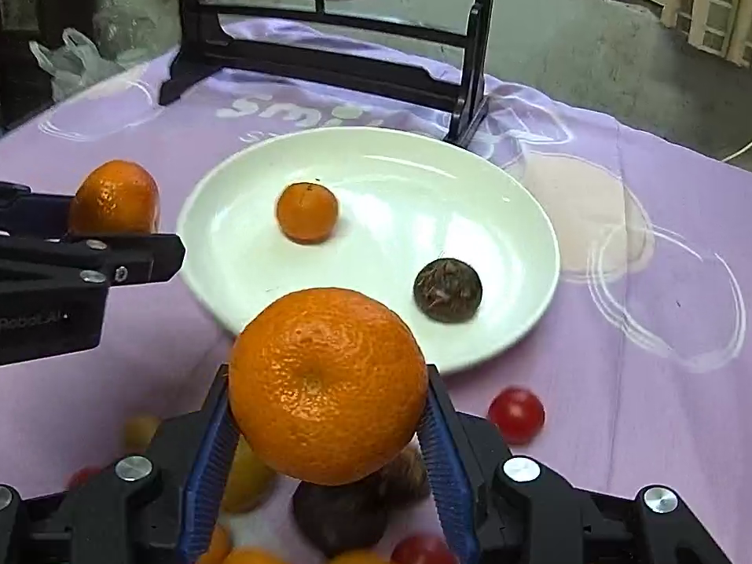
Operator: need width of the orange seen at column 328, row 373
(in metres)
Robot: Somewhere near 0.043 m.
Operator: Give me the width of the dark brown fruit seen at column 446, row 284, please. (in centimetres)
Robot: I'd put it at 4.2 cm.
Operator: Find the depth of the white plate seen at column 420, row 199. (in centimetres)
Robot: Close to 37.8 cm.
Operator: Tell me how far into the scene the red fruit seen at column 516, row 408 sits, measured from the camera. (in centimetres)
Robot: About 22.4 cm.
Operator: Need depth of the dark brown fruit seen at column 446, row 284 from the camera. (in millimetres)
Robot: 281 mm.
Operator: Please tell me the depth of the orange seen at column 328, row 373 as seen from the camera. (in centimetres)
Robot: About 9.5 cm from the camera.
